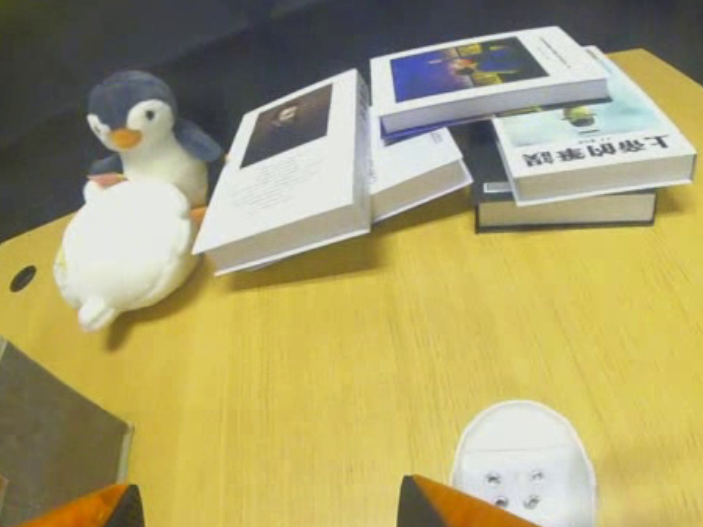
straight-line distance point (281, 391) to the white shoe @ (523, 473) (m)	0.216
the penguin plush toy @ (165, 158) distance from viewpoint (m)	0.558
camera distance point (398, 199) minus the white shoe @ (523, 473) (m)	0.222
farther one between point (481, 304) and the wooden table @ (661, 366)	point (481, 304)
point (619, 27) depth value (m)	0.634
